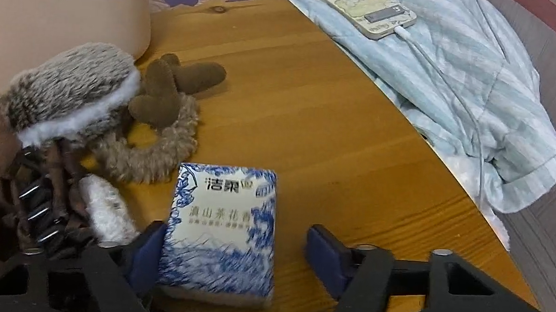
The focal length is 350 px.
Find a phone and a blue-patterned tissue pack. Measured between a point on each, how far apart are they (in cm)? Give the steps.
Phone: at (371, 10), depth: about 36.4 cm
Blue-patterned tissue pack: at (217, 256), depth: about 12.1 cm
Gap across the image: about 25.4 cm
Depth gap = 36.4 - 12.1 = 24.3 cm
Distance = sqrt(gap across the image^2 + depth gap^2) = sqrt(25.4^2 + 24.3^2) = 35.2 cm
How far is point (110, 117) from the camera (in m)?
0.18
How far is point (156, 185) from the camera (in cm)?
18.8
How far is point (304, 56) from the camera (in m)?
0.28
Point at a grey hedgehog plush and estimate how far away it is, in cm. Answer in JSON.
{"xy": [76, 97], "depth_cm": 16.0}
